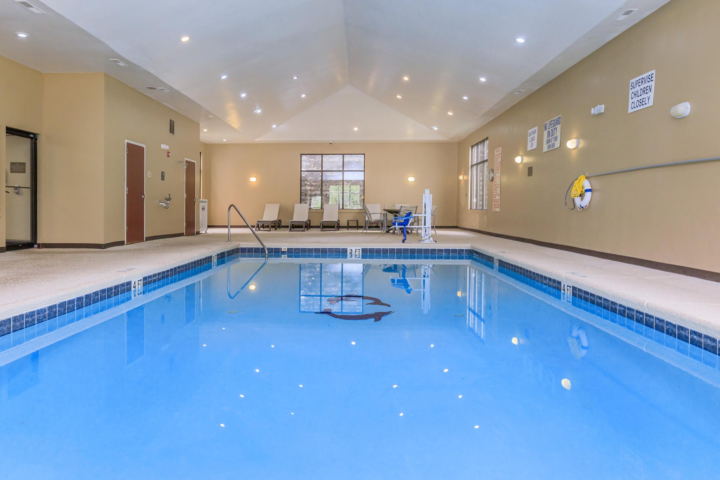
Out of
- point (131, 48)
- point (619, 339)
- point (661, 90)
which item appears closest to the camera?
point (619, 339)

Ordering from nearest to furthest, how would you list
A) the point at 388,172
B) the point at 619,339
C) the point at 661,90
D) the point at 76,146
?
the point at 619,339, the point at 661,90, the point at 76,146, the point at 388,172

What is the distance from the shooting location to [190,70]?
650cm

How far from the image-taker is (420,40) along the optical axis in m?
6.78

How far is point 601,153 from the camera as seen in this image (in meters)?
5.58

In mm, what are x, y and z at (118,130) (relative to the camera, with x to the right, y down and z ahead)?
(-3528, -1603, 6645)

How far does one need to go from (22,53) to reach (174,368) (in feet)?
17.2

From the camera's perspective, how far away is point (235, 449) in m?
1.52

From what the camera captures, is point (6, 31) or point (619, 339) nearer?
point (619, 339)

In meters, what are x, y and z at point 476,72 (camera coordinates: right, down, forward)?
(1.81, -2.62, 7.09)

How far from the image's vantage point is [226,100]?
27.8ft

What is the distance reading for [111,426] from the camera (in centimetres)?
167

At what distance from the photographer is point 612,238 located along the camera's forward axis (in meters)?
5.35

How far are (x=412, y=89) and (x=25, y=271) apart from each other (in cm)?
770

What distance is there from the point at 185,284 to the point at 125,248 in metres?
2.23

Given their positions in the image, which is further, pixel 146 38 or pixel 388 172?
pixel 388 172

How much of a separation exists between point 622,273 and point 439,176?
912 cm

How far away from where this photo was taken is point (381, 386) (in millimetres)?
2068

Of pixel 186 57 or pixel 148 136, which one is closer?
pixel 186 57

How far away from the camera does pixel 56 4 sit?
13.5 ft

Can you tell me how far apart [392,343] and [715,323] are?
1.73 meters

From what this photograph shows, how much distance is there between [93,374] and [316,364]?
1.09 meters

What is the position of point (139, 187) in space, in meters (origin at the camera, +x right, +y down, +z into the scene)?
(-3.57, -0.86, 7.37)
